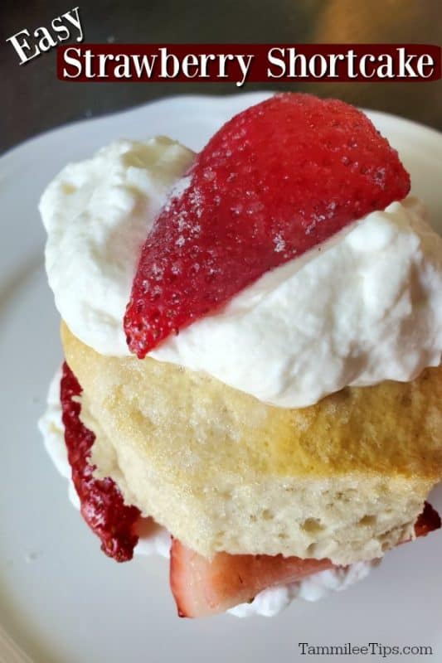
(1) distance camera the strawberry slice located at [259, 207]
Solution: Close to 5.2 inches.
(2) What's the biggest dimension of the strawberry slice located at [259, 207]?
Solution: 1.5 inches or so.
